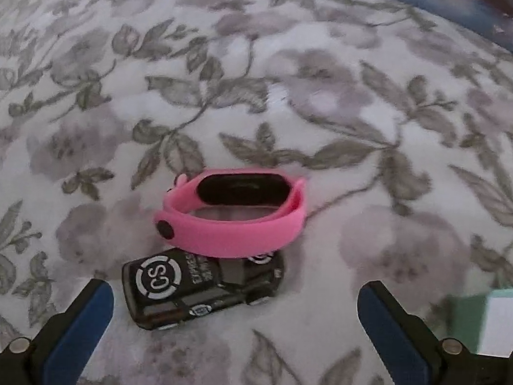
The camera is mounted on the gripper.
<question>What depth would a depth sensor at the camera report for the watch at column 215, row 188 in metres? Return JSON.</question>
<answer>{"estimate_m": 0.139}</answer>
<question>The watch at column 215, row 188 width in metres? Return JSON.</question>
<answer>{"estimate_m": 0.059}</answer>
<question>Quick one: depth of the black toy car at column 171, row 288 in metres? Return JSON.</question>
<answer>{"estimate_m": 0.111}</answer>
